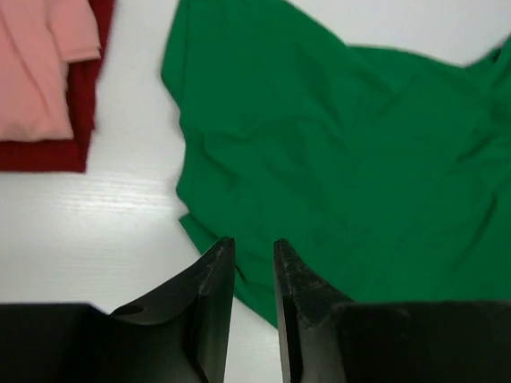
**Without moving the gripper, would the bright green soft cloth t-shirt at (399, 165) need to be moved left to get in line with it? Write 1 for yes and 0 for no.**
1

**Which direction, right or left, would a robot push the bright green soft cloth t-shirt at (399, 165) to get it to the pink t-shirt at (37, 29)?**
left

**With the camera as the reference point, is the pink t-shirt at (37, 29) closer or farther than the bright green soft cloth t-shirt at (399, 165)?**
closer

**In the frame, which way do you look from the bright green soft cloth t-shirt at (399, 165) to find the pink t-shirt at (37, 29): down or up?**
up

